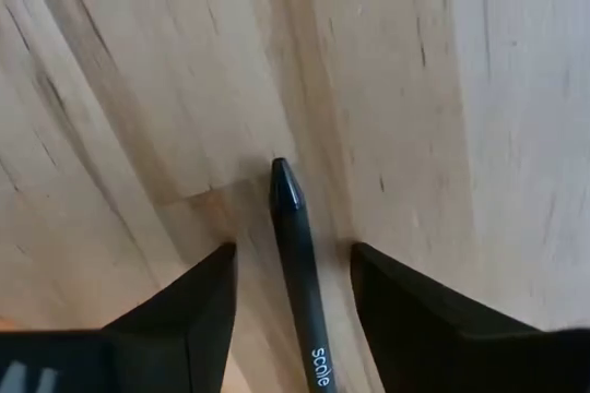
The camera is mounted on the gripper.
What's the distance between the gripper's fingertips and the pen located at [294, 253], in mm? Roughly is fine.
9
